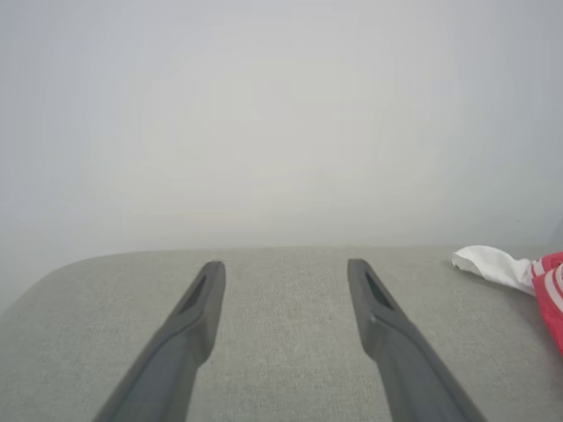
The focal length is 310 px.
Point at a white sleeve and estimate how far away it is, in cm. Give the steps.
Position in the image: (480, 260)
Opposite edges: (491, 281), (501, 250)
Size in pixels = √((501 - 491)² + (281 - 250)²) = 33 px
Physical size ≈ 3.9 cm
Depth = focal length · physical size / size in pixels = 310 · 3.9 / 33 = 36.6 cm
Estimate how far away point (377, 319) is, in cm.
8.1
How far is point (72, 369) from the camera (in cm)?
26.9
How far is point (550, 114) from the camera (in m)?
0.58
